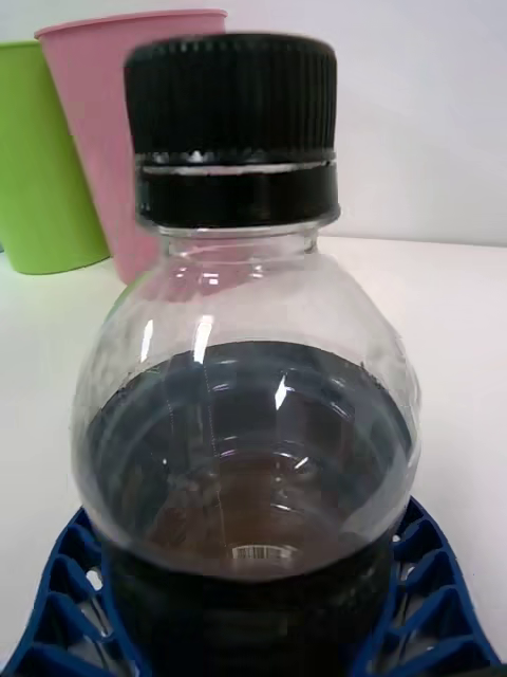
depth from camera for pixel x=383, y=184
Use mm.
445 mm
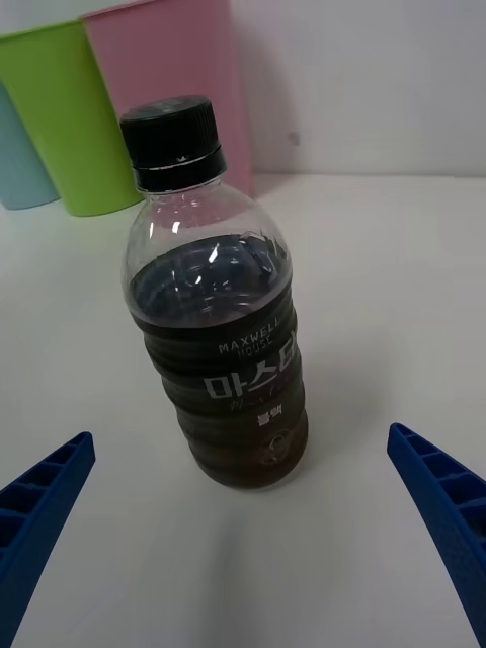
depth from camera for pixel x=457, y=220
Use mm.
400 mm
